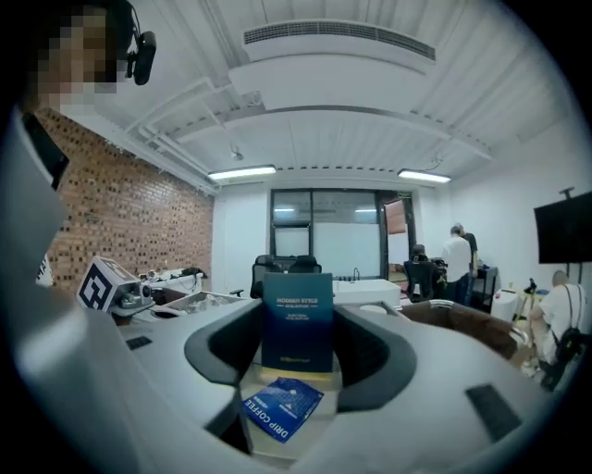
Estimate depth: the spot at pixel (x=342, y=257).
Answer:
2.95m
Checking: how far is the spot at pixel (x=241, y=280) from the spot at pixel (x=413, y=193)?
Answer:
4.42m
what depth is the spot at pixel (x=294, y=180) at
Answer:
2.83m
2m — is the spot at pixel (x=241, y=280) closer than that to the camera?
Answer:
no
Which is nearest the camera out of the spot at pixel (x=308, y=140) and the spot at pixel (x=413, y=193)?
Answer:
the spot at pixel (x=308, y=140)
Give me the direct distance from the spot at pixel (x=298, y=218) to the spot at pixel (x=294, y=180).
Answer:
0.82m
